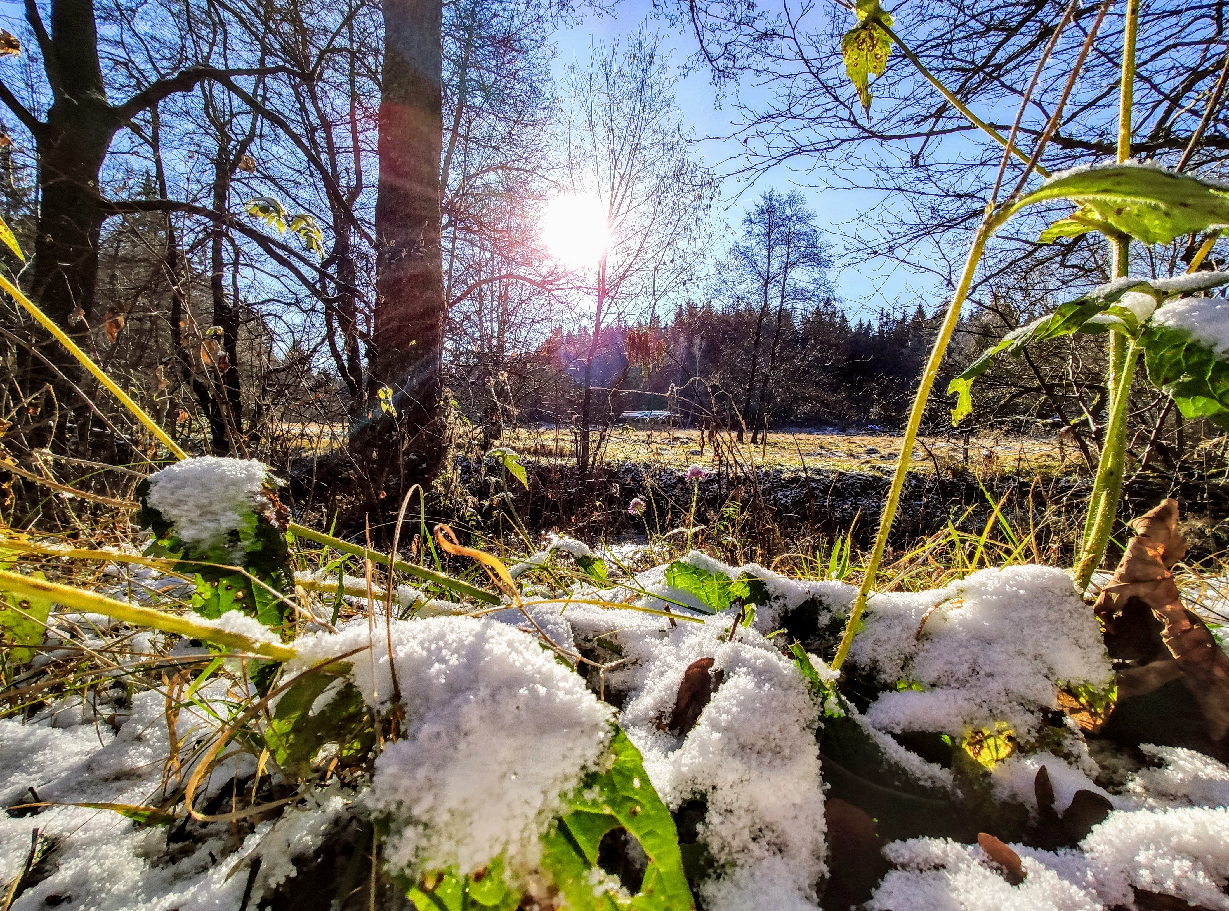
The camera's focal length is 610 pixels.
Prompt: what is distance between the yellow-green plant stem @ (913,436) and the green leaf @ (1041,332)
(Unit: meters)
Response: 0.071m

